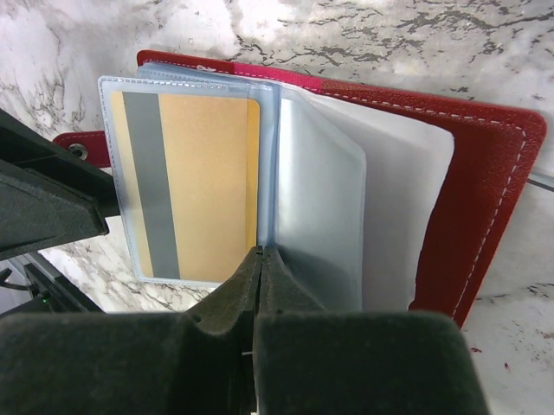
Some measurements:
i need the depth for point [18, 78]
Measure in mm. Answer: 277 mm.
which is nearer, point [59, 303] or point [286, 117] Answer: Point [286, 117].
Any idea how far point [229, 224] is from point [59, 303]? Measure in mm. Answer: 394 mm.
